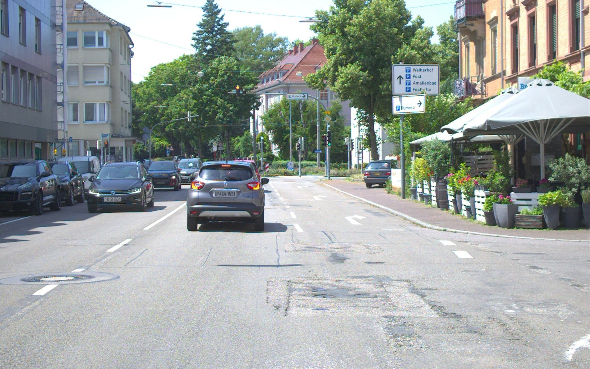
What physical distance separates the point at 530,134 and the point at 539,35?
24.6ft

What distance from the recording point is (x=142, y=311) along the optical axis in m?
10.8

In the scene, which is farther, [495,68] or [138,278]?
[495,68]

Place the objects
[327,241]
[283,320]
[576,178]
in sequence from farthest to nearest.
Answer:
[576,178], [327,241], [283,320]

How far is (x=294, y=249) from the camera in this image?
18.8 metres

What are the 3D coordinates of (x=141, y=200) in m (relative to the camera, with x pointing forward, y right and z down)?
(33.29, -4.78, 0.63)

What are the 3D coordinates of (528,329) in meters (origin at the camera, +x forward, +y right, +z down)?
(9.95, 2.23, 1.40)

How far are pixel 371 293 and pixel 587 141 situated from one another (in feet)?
68.0

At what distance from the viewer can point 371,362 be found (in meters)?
8.19

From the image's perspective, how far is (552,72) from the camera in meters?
32.5

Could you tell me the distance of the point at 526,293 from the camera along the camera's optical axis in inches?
506

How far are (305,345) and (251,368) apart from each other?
3.51 feet

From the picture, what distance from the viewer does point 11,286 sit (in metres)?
13.3

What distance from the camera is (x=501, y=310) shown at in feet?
37.0

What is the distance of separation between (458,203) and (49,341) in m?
24.8

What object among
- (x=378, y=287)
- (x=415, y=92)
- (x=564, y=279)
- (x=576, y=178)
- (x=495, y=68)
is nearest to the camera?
(x=378, y=287)

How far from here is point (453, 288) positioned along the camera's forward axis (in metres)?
13.2

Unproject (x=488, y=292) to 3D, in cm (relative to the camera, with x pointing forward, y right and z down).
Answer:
(1294, 240, 136)

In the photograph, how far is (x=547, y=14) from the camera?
1405 inches

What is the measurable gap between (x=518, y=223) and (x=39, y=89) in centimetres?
2968

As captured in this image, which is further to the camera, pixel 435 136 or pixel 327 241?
pixel 435 136

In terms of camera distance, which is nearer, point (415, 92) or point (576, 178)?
point (576, 178)

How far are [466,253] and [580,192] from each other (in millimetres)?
7688
